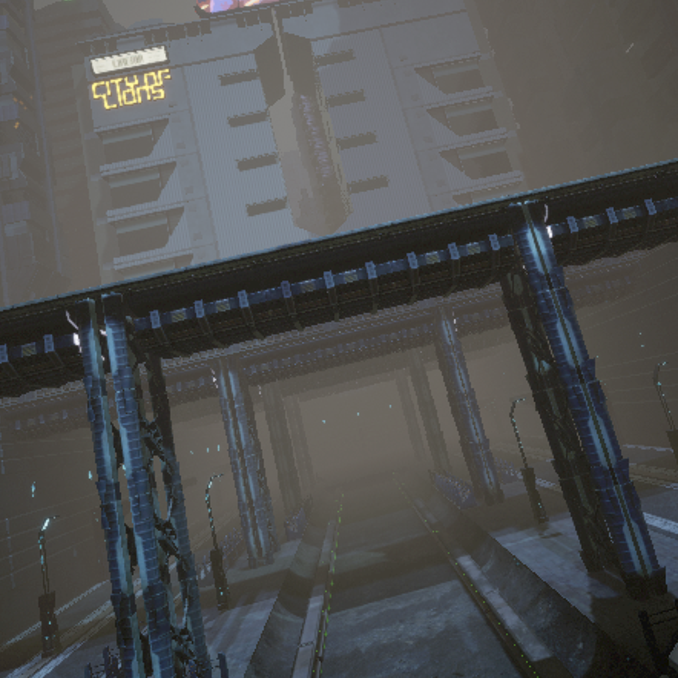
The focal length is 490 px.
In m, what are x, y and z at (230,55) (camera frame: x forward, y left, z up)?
(61.69, 13.72, 36.37)

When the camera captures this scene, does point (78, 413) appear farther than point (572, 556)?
Yes

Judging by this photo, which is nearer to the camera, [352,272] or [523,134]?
[352,272]

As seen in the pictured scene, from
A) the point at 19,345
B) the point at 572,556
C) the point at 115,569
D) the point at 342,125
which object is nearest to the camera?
the point at 115,569

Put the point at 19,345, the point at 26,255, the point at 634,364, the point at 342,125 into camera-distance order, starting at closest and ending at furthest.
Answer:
1. the point at 19,345
2. the point at 634,364
3. the point at 26,255
4. the point at 342,125

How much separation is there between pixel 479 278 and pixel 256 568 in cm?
2107

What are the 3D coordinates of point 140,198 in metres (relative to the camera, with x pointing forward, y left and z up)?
(59.58, 23.78, 17.12)

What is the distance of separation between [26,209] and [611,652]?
61635 millimetres

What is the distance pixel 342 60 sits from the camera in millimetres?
61405

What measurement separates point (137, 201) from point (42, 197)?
9.85 m

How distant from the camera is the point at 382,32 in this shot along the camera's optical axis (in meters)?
61.5

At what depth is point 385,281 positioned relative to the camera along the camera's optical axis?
1539 centimetres

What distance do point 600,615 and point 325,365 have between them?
1979 cm

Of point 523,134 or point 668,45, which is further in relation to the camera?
point 523,134

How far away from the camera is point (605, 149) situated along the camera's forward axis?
47356 millimetres

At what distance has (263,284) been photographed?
15.3m

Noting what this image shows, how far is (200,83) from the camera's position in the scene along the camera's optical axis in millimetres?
61158

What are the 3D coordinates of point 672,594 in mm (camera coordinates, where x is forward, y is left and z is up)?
(13455, -9218, -6991)

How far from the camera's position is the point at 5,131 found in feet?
182

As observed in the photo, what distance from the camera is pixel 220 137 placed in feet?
197

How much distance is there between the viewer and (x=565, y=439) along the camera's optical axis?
50.9ft

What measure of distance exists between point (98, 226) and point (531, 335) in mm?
59797

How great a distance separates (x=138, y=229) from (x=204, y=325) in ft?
163
